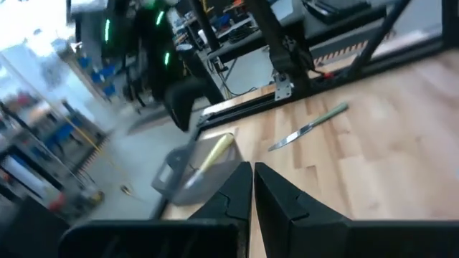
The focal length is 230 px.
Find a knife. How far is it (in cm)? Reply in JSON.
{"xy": [343, 106], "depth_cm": 56.0}
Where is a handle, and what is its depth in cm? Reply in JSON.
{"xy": [226, 139], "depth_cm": 52.2}
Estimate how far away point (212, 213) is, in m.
0.061
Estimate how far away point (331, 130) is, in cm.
51.8
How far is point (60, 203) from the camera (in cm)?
272.9
